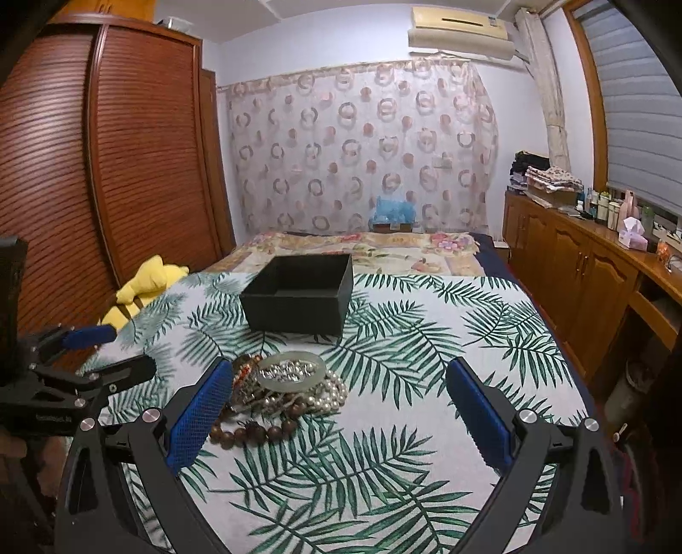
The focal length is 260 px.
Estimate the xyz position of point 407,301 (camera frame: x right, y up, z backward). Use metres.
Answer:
(0.097, -0.021, -0.369)

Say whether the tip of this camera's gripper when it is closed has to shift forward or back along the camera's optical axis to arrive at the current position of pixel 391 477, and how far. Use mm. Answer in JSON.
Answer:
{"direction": "forward", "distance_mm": 29}

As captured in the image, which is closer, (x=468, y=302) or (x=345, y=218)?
(x=468, y=302)

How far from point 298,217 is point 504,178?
6.092 feet

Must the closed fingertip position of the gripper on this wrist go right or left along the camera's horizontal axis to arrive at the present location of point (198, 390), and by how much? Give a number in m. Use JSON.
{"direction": "left", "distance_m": 0.053}

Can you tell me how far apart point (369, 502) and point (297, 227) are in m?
2.33

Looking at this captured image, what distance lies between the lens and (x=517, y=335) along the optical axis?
0.27 meters

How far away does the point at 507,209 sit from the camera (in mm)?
1803

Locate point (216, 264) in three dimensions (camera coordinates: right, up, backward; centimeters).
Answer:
(-63.3, 11.7, -124.9)

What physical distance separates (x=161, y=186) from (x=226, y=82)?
5.611 feet

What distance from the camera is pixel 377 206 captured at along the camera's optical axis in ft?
6.95

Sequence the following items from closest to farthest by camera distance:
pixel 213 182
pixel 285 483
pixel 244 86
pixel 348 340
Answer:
pixel 285 483 → pixel 348 340 → pixel 213 182 → pixel 244 86

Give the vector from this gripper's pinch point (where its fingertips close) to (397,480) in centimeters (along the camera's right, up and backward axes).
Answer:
(4.2, -10.9, -2.6)

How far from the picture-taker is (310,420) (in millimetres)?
215

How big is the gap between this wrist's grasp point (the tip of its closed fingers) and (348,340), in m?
0.18

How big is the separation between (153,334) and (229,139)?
2340 millimetres

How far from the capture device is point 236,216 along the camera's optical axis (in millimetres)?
2389

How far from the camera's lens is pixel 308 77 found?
1677 millimetres

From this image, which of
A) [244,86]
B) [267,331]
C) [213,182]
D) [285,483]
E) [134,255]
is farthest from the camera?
[244,86]

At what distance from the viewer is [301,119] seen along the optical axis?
1.86 meters

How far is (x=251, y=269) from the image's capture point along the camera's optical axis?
3.991 feet

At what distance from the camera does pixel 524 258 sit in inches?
62.27

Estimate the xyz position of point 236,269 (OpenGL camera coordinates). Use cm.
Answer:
(-48.7, 8.3, -117.3)

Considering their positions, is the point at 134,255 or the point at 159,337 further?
the point at 134,255

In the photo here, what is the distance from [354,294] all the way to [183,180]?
1.23 m

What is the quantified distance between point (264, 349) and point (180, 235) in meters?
1.14

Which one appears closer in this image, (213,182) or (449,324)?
(449,324)
